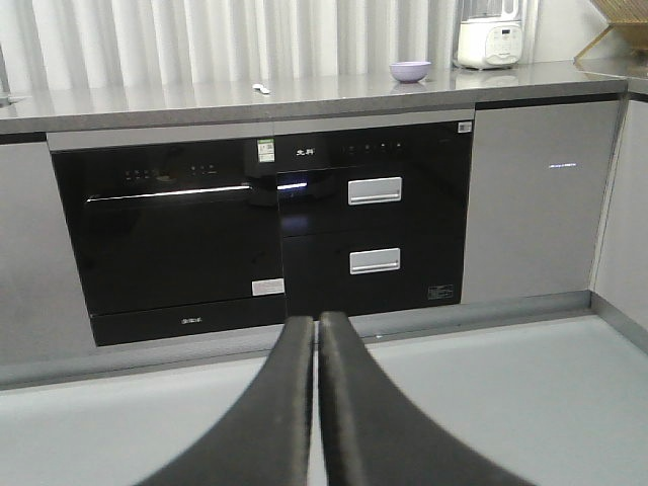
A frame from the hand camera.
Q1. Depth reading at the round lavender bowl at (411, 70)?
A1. 1.6 m

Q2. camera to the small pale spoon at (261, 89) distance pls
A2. 1.6 m

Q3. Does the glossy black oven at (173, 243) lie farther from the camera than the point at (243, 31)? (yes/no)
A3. no

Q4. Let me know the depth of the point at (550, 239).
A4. 1.6 m

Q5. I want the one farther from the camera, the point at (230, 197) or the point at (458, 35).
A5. the point at (458, 35)

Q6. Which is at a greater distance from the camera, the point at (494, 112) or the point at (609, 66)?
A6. the point at (609, 66)

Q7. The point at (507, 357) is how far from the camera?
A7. 1.6 m

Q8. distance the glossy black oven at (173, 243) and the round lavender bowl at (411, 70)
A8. 0.9 m

